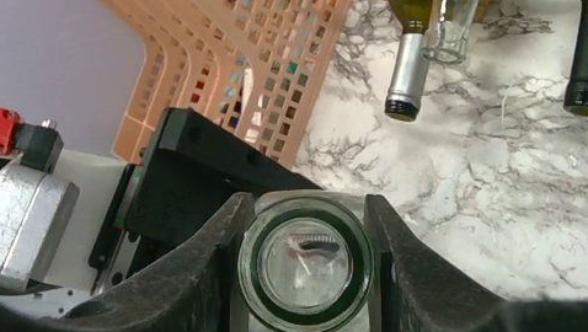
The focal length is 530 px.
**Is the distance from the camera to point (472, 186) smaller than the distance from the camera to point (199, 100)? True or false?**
true

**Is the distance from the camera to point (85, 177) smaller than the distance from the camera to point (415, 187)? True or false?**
true

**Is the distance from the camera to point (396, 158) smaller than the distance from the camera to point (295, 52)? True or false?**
true

